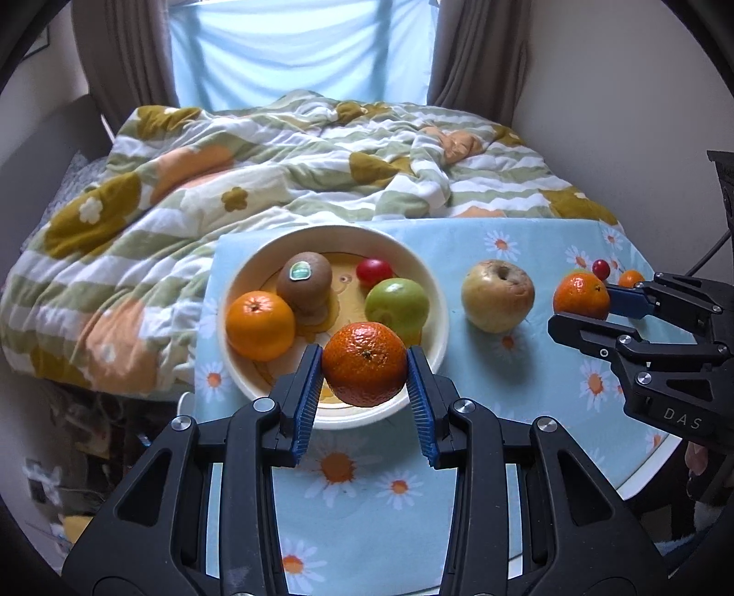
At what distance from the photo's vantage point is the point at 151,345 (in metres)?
0.41

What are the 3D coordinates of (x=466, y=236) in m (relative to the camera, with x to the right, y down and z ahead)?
(0.129, -0.056, 0.343)

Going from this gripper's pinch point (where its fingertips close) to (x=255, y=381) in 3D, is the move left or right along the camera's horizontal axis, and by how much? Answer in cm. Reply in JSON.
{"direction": "left", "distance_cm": 8.7}

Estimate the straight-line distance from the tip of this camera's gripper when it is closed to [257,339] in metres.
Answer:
0.10

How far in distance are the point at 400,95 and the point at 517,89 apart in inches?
24.59

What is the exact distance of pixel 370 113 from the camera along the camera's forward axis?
3.138 feet

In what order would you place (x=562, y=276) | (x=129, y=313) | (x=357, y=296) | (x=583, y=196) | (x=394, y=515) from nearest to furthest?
(x=394, y=515) < (x=357, y=296) < (x=562, y=276) < (x=129, y=313) < (x=583, y=196)

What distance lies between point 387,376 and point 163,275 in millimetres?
604

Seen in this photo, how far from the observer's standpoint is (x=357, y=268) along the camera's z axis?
27.3cm

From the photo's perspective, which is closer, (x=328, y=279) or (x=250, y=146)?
(x=328, y=279)

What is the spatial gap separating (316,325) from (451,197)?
591 mm

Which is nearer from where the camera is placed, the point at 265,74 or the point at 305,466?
the point at 305,466

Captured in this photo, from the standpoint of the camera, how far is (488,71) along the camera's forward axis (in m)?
1.03

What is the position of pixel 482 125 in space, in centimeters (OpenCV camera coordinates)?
(49.0, -64.6, 98.1)

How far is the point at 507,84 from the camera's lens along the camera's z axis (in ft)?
3.39

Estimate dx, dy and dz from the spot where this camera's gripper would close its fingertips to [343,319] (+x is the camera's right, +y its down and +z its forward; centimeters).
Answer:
(-2.0, 0.1, 12.8)

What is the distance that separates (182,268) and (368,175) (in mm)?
494

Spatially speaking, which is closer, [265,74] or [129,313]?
[129,313]

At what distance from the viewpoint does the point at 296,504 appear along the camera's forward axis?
16.3cm

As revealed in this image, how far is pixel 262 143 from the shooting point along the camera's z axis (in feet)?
2.44

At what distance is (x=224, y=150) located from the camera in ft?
2.19

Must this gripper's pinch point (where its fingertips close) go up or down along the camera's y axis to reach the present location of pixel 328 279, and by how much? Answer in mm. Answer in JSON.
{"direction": "up", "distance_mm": 36}

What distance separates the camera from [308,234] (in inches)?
11.28

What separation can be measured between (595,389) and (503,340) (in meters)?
0.14

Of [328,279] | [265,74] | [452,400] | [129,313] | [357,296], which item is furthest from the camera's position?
[265,74]

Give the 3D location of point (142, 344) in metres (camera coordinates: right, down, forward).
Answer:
(-0.423, 0.123, 0.406)

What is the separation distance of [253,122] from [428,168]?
534mm
